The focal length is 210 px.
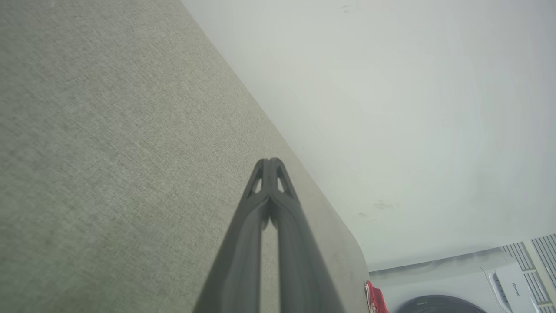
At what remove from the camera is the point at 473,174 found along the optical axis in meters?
0.73

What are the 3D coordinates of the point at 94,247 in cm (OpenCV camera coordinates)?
(-11.5, 6.1, 12.7)

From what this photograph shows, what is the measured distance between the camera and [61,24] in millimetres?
158

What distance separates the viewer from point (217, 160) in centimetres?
24.6

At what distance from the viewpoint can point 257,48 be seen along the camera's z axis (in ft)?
1.93

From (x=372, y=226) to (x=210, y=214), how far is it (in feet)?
3.06

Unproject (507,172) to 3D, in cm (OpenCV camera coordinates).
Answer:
(81.5, 8.2, 71.3)

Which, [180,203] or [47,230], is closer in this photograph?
[47,230]

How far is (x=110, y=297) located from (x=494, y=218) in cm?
124.4

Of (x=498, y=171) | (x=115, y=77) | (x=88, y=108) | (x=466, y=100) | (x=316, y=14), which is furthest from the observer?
(x=498, y=171)

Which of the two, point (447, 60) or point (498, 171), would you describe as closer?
point (447, 60)

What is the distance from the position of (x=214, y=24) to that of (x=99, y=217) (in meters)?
0.58

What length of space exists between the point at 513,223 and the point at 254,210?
51.08 inches

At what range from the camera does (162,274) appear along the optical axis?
15.4 cm

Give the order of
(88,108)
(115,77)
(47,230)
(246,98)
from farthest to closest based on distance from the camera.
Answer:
(246,98) → (115,77) → (88,108) → (47,230)

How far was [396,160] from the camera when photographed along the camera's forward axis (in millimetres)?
737

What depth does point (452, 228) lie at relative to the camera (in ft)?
2.95

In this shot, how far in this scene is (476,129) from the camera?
641 millimetres

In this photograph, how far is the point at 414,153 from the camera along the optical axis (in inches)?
28.07

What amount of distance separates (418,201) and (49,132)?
1.02 meters

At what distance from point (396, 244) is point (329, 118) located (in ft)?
2.52

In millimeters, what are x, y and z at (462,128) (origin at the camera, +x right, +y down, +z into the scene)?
(576, -66, 643)
